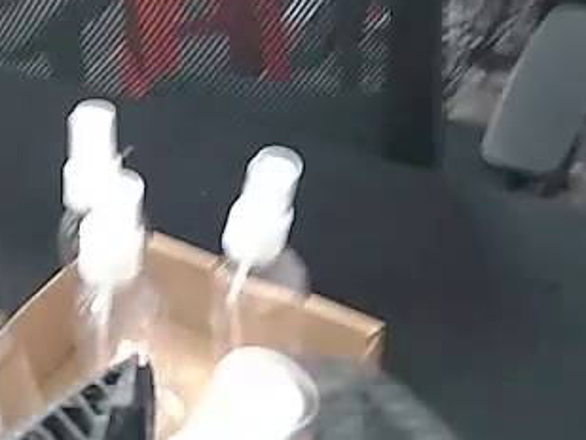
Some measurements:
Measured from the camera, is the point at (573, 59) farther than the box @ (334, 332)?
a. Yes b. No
a
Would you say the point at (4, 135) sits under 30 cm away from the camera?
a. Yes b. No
b
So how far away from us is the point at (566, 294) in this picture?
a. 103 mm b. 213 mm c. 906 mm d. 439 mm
d
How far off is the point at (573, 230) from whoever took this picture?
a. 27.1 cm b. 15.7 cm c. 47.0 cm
c
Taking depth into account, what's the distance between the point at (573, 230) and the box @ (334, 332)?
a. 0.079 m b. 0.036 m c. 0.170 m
c
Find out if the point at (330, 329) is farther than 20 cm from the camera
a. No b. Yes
b
